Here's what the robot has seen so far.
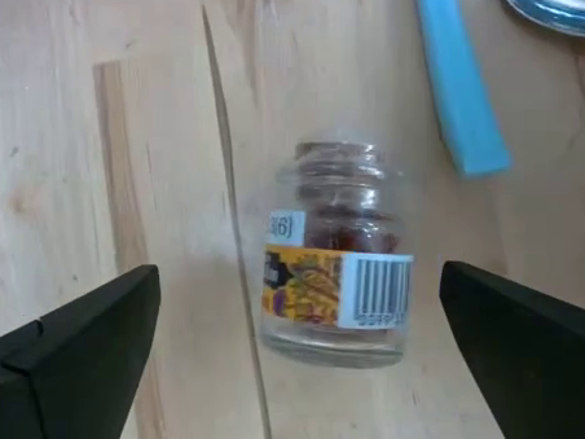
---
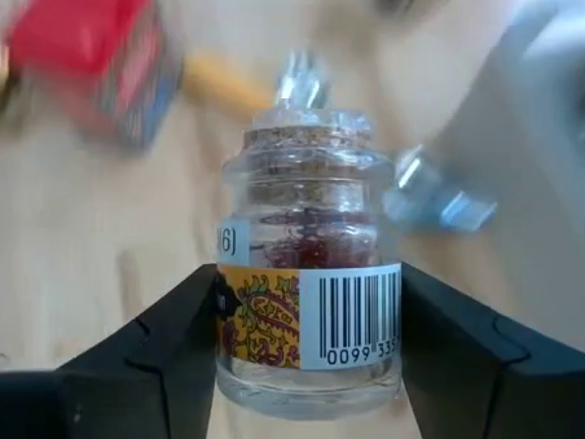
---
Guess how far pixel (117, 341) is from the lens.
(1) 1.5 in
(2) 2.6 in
2
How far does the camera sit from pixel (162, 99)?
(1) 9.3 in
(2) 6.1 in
1
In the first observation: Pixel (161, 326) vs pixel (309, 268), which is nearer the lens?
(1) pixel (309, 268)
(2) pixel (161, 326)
1
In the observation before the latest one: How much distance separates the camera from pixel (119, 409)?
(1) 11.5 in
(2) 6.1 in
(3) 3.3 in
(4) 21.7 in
3
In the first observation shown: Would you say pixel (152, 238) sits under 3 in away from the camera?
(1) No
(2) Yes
1
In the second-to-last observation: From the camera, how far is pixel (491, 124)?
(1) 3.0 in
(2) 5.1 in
2
